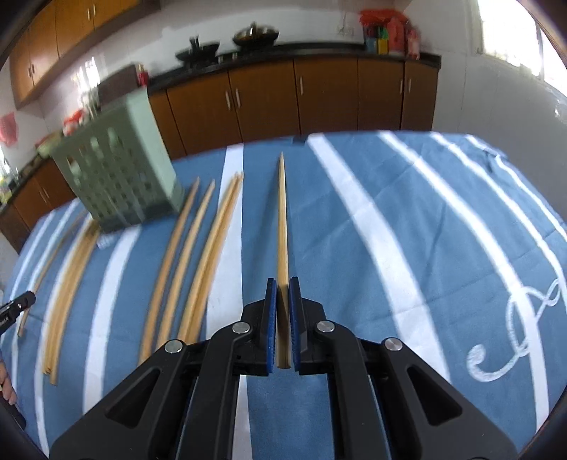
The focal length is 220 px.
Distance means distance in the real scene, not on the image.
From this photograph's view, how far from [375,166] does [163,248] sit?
26.9 cm

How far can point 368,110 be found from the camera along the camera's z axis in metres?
1.270

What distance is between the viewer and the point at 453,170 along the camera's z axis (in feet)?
0.815

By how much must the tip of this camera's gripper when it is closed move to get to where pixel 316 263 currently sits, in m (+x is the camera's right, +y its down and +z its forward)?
(0.024, -0.010, 0.040)

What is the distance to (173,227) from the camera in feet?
0.716

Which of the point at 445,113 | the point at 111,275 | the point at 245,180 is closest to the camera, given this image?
the point at 111,275

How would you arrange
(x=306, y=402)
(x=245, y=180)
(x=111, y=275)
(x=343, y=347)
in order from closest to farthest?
(x=343, y=347)
(x=306, y=402)
(x=111, y=275)
(x=245, y=180)

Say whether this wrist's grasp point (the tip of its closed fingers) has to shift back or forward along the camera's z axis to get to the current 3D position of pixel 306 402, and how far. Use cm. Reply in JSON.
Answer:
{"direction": "back", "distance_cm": 3.1}

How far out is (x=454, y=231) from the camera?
0.171 m

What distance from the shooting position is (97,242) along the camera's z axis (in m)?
0.219

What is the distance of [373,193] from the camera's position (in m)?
0.221

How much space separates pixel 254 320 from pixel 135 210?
219mm

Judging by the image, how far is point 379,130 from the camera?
138.6 cm

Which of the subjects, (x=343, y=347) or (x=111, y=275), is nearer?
(x=343, y=347)

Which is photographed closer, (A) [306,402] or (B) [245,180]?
(A) [306,402]

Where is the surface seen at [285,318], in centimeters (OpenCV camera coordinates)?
(0.1, 4.9, 11.3)

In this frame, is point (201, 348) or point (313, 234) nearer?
point (201, 348)

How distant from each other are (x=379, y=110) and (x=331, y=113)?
1.219 ft

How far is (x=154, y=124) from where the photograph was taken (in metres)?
0.188

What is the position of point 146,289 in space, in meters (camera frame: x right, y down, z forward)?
(-0.124, 0.054, 0.165)

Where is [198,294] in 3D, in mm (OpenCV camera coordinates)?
(-65, 50, 155)

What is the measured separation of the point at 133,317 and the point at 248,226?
0.139 m

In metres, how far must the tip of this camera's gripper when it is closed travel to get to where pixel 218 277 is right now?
0.067

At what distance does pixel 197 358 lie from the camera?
62 millimetres

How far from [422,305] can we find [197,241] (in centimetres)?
20.2

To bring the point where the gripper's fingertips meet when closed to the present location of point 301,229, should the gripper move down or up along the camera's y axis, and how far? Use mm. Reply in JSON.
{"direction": "up", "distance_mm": 37}

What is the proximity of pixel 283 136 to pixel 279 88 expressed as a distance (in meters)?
0.324
